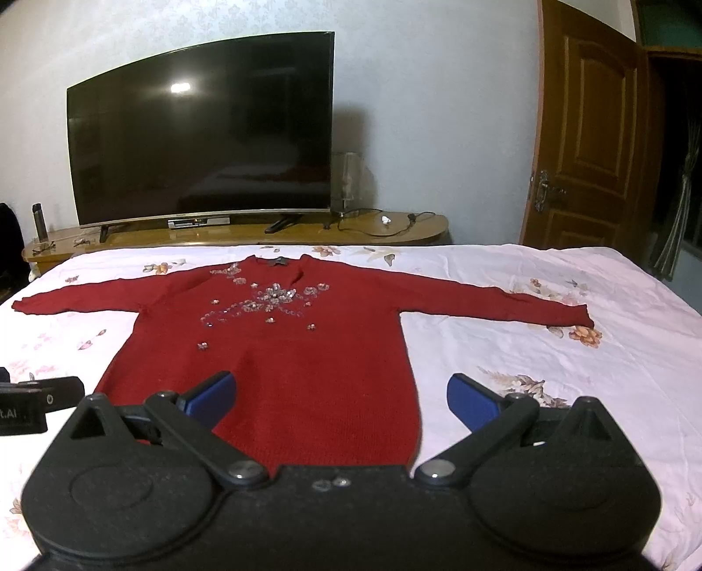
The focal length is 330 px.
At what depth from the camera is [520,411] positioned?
0.08 meters

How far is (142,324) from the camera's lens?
0.46 meters

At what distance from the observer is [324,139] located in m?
1.07

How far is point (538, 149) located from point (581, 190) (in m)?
0.34

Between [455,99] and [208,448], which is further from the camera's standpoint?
[455,99]

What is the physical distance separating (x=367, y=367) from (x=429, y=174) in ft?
4.10

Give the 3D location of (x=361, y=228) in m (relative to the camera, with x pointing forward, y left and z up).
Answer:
(1.228, -0.061, 0.274)

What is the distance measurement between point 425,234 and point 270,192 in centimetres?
61.1

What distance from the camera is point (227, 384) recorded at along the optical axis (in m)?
0.12

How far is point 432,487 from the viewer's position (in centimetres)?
5.2

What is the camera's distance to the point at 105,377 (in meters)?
0.34

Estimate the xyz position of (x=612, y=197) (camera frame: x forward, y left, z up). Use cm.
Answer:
(125.9, -143.8, 55.2)

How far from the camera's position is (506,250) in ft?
2.75

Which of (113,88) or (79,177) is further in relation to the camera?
(79,177)

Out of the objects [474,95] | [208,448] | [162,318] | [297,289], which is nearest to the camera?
[208,448]

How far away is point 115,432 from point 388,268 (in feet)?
2.18

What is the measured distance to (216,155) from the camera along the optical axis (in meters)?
1.07
